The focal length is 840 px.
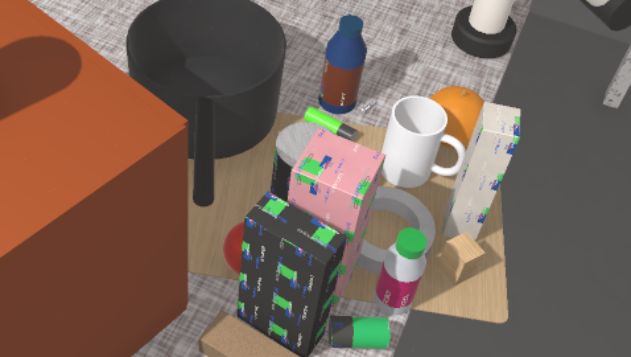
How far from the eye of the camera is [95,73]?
0.73m

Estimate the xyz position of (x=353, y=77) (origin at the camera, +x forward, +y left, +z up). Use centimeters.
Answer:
(109.0, -4.9, 13.1)

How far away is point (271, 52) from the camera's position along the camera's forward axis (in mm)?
1109

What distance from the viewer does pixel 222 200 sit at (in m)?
1.02

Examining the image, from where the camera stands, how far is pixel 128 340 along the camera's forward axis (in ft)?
2.79

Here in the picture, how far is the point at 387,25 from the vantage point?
4.164 feet

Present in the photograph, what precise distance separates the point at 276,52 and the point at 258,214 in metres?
0.36

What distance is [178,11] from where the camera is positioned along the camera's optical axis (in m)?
1.10

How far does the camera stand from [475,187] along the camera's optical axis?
3.114 feet

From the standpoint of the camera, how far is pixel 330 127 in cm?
109.7

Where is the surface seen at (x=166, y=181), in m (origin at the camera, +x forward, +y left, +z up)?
(0.726, 0.129, -0.003)

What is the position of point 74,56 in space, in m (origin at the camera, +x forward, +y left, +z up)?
(0.738, 0.217, 0.110)

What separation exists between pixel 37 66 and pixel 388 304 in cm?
45.4

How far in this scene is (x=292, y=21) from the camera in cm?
125.2

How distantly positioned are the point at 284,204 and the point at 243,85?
15.16 inches
